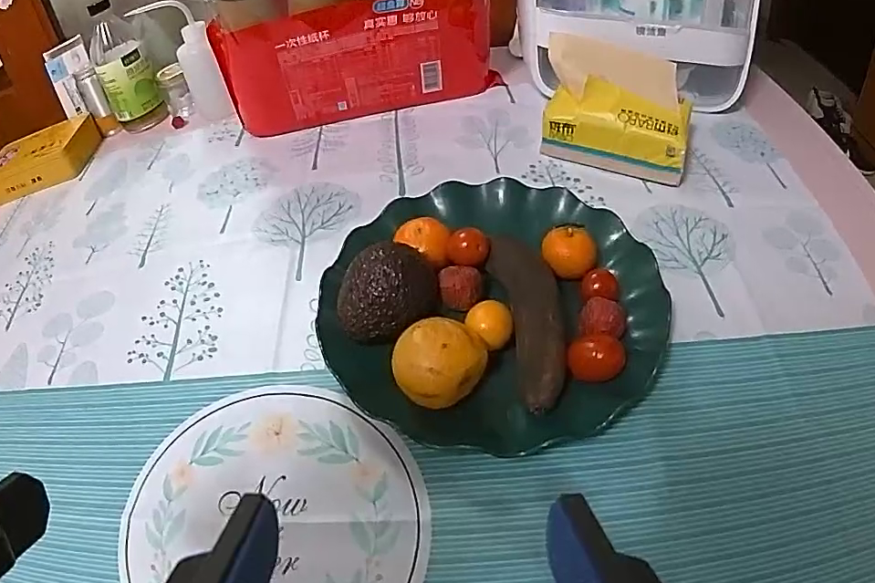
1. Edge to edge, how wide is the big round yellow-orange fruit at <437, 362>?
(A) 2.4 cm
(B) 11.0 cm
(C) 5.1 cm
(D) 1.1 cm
C
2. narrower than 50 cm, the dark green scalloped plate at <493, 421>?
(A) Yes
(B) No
A
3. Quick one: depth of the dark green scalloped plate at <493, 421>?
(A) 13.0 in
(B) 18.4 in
A
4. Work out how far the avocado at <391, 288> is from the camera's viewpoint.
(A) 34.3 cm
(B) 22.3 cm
A
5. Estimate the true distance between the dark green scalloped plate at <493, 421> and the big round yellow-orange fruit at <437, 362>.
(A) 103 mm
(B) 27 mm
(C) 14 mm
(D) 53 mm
D
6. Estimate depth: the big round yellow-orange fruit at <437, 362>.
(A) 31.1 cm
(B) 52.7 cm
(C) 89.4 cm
A
